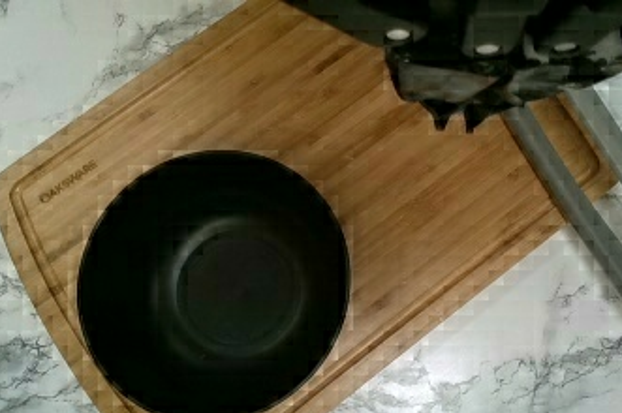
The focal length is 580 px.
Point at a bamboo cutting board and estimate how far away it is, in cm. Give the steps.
Pixel: (271, 89)
Edge pixels: (159, 64), (374, 371)
Apparent size = sqrt((374 - 159)^2 + (371 - 64)^2) = 375 px
True size ≈ 29.1 cm
Depth = focal length * true size / apparent size = 580 * 29.1 / 375 = 45.0 cm
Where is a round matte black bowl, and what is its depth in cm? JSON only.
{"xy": [215, 276], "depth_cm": 42.3}
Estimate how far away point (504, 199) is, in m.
0.428
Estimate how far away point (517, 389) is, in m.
0.417
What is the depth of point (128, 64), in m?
0.482
